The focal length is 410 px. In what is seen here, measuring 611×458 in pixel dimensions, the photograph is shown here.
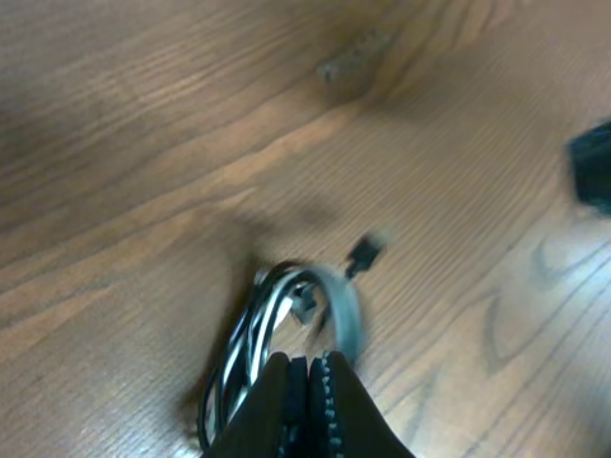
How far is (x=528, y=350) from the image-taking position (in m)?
0.34

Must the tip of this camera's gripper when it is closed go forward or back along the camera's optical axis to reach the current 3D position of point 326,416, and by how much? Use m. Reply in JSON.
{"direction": "back", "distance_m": 0.025}

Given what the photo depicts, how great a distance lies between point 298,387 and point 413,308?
0.791 ft

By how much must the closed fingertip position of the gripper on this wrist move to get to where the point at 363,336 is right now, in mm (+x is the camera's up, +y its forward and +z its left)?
(-41, 191, -40)

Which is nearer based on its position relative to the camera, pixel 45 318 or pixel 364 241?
pixel 45 318

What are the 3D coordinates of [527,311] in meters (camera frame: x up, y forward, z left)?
(-0.069, 0.344, -0.186)

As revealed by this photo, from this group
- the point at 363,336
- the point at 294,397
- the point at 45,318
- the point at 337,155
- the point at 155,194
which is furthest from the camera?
the point at 337,155

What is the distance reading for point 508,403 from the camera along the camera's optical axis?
317 mm

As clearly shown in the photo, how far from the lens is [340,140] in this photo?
1.026ft

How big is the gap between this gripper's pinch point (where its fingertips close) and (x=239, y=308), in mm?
170

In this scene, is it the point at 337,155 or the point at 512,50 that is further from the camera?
the point at 512,50

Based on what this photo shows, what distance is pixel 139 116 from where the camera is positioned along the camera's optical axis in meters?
0.26

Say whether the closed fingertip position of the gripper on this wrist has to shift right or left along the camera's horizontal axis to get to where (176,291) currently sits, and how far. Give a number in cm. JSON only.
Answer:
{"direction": "left", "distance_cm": 7.7}

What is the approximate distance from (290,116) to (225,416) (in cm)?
20.3

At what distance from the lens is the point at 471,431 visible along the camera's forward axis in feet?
0.98

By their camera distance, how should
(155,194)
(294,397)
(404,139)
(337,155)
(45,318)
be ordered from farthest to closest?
(404,139), (337,155), (155,194), (45,318), (294,397)

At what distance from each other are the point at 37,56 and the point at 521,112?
39.7 cm

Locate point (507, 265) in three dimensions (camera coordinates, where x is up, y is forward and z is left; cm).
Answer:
(-3.1, 34.6, -17.0)

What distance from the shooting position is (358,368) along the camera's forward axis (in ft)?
0.92

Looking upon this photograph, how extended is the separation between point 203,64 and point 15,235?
0.520ft

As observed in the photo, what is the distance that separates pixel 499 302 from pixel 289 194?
0.638 ft

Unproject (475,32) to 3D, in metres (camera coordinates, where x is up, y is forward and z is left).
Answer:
(0.189, 0.394, -0.163)

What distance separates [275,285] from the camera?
25.6 centimetres

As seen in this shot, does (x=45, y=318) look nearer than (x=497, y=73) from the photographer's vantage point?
Yes

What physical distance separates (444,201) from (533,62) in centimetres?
20.6

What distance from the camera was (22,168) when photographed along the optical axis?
232 mm

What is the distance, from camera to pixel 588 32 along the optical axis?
464mm
